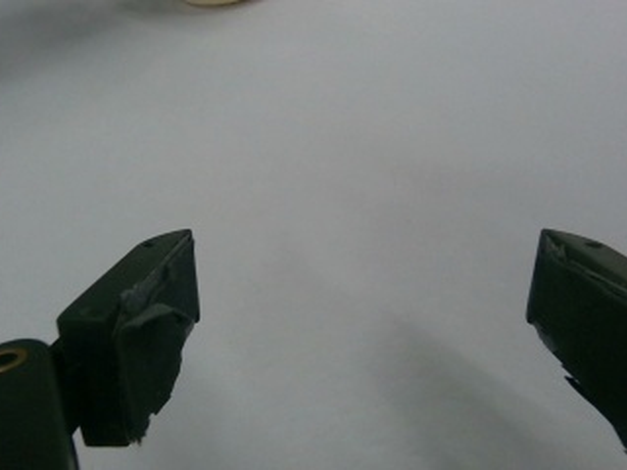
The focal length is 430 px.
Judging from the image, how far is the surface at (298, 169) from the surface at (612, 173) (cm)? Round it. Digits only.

13

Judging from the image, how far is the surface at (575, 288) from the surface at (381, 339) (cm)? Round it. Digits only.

8

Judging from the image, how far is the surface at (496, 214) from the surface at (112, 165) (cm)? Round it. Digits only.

19

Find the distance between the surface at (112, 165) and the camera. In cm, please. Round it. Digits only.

22

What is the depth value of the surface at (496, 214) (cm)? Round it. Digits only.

16

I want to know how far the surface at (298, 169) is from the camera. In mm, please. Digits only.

196

